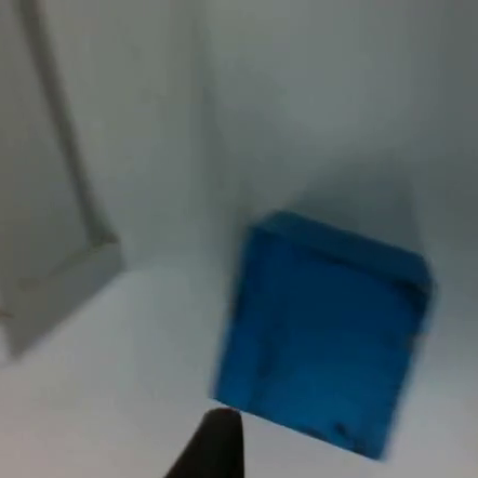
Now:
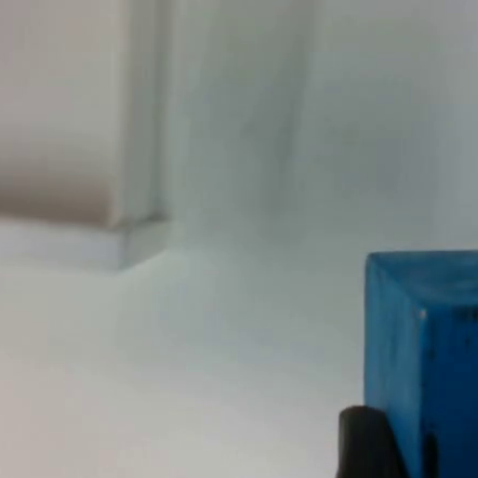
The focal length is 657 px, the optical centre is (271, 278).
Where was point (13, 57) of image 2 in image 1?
out of view
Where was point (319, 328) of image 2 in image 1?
hidden
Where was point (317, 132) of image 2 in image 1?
[250, 91]
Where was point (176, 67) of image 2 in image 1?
[76, 66]
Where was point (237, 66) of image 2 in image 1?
[138, 42]
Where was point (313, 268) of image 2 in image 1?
hidden
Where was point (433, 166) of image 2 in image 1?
[398, 89]
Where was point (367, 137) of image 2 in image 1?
[309, 79]
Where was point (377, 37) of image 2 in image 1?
out of view
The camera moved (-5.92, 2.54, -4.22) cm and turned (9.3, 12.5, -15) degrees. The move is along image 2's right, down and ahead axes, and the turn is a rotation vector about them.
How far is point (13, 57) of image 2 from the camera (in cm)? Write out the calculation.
Match in image 1: out of view, so can't triangulate
Depth ≈ 25.5 cm
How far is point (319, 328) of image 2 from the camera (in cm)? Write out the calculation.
Match in image 1: hidden, so can't triangulate
Depth ≈ 25.6 cm
